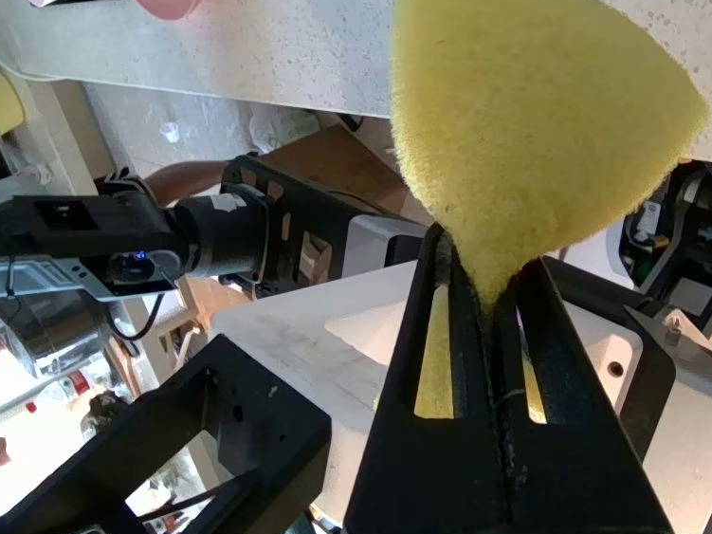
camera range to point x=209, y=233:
618 mm
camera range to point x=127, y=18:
706 mm
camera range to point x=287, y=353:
318 mm
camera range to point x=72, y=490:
293 mm
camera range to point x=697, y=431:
378 mm
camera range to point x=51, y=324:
1259 mm
